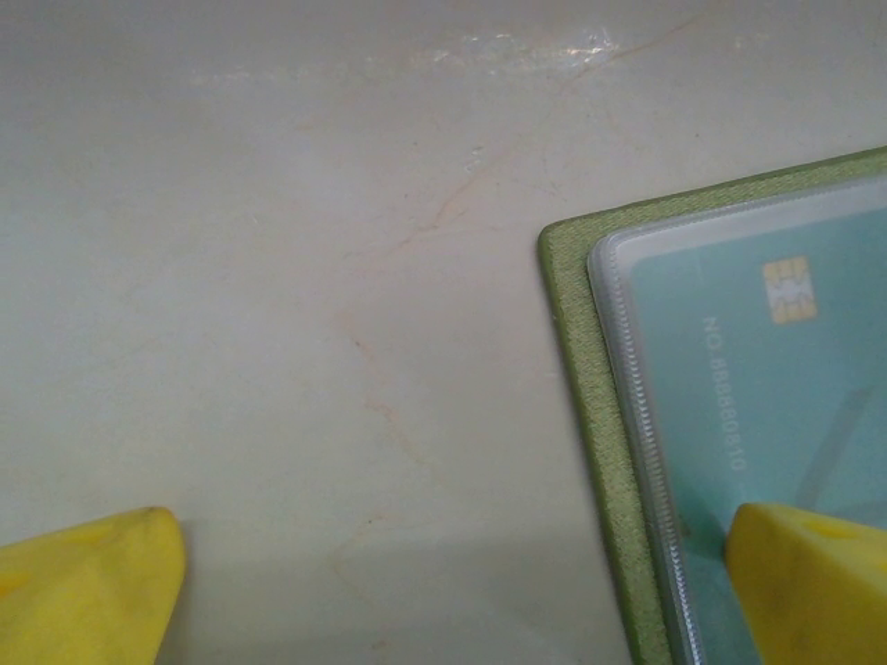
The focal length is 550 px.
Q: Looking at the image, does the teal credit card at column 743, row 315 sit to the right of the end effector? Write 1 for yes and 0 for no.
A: 1
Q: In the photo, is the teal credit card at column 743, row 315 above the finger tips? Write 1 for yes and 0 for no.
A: 1
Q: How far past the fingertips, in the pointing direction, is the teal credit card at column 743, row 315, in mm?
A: About 17 mm
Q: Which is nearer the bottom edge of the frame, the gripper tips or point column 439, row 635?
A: Point column 439, row 635
